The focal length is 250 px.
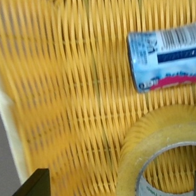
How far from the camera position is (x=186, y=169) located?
9.10 inches

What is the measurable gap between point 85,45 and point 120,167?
107mm

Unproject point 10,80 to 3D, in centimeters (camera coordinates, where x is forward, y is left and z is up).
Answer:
(18.5, 6.0, 1.3)

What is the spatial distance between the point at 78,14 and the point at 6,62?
7.1 cm

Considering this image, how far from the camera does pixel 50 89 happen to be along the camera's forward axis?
21.6cm

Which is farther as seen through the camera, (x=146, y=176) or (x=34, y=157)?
(x=146, y=176)

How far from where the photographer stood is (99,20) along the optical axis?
20.7 centimetres

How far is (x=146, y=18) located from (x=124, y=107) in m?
0.082

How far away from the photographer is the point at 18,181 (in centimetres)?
26.5

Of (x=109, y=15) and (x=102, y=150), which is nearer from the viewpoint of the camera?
(x=109, y=15)

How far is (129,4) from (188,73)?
0.080 m

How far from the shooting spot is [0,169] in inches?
10.42

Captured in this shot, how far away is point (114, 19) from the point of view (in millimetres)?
208

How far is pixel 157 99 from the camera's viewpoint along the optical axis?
0.718 ft

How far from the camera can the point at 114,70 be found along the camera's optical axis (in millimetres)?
218

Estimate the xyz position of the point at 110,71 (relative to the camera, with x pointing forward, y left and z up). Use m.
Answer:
(0.221, -0.012, 0.023)

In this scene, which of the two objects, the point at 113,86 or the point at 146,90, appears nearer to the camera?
the point at 146,90
